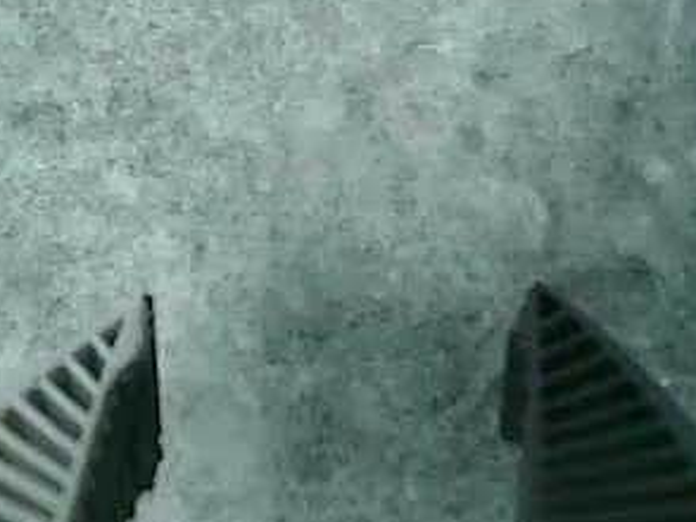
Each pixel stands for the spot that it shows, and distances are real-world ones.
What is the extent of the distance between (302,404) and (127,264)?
0.107 feet

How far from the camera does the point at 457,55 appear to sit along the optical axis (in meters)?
0.158

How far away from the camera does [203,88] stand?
0.160 m

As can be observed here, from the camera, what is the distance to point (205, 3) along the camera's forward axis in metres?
0.162

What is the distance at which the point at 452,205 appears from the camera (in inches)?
6.07

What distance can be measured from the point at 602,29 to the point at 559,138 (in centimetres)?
1.8

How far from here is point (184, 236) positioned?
155 mm

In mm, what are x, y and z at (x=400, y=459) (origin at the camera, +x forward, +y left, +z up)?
(148, -7, -26)

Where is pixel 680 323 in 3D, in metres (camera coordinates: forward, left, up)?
(0.150, -0.044, -0.008)

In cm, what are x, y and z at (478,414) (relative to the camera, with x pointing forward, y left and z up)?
(14.8, -1.7, -2.0)

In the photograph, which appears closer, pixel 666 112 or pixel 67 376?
pixel 67 376

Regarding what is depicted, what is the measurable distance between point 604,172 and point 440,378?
0.122 ft

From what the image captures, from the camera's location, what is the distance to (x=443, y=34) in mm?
159

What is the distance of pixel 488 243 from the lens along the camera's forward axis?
153mm

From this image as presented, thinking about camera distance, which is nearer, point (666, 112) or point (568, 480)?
point (568, 480)

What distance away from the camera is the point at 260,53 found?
16.0cm

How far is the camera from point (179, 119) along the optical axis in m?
0.159

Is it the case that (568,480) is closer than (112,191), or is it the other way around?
(568,480)

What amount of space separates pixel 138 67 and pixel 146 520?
0.066m

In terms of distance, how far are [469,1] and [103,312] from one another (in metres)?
0.071
